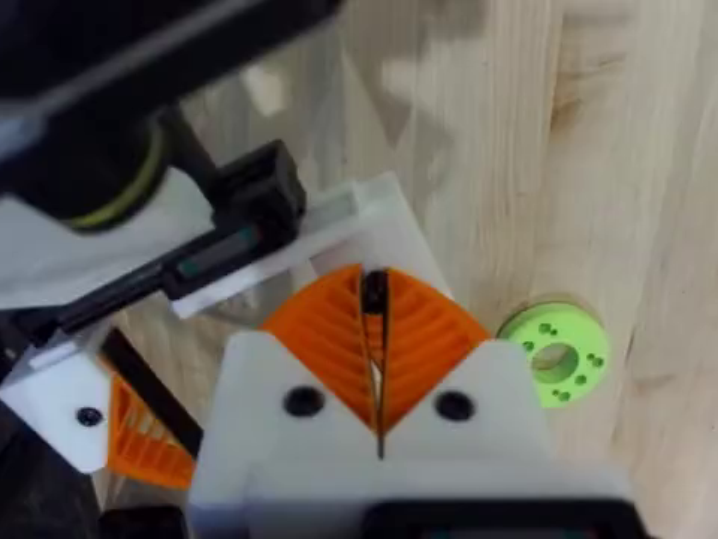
range the green perforated disc at <554, 357> to point <464, 385> ... 32.1 cm
camera depth of the green perforated disc at <554, 357> ... 43.9 cm
distance from point <437, 214> to the table at <717, 178> ... 20.3 cm
the table at <717, 178> depth estimate ... 38.8 cm
distance between point <558, 373> and point <311, 440> ... 35.2 cm
greater camera distance (point <497, 51>, point <464, 385>) ... point <497, 51>
d(point <497, 51>, point <509, 271>) ... 15.6 cm
farther item, point <311, 440> vs point <437, 214> ... point <437, 214>
